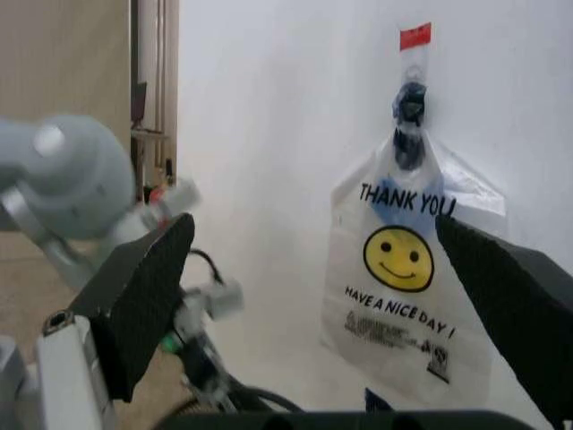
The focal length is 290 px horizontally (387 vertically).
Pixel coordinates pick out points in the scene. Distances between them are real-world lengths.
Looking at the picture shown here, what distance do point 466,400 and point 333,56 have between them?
1.690 feet

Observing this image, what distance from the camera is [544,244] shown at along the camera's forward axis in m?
0.388

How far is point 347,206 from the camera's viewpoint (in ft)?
1.869

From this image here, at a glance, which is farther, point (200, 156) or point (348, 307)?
point (200, 156)

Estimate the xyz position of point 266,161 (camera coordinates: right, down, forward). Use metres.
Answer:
(-0.040, -0.104, 0.723)

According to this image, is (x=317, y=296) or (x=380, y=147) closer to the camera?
(x=380, y=147)

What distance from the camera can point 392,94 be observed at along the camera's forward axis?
1.687ft

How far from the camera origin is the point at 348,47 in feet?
1.859

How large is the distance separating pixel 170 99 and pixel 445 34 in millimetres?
3212

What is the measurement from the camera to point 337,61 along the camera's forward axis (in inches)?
23.04

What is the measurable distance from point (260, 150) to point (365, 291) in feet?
1.200

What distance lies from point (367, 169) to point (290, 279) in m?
0.268

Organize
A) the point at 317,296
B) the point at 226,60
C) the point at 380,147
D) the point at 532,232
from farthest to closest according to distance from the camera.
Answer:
the point at 226,60, the point at 317,296, the point at 380,147, the point at 532,232

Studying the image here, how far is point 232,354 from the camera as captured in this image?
838 millimetres

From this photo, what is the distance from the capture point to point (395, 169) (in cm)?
51.0

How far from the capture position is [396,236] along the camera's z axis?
0.513 metres

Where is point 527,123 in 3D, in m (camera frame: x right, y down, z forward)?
(0.340, -0.098, 0.395)

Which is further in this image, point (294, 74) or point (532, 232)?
point (294, 74)

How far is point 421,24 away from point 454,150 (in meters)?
0.168

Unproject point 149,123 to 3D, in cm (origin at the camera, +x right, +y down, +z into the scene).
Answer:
(-159.1, -84.5, 345.0)

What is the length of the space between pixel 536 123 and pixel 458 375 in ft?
0.978

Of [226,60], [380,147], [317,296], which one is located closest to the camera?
[380,147]

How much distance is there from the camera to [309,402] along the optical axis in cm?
66.1
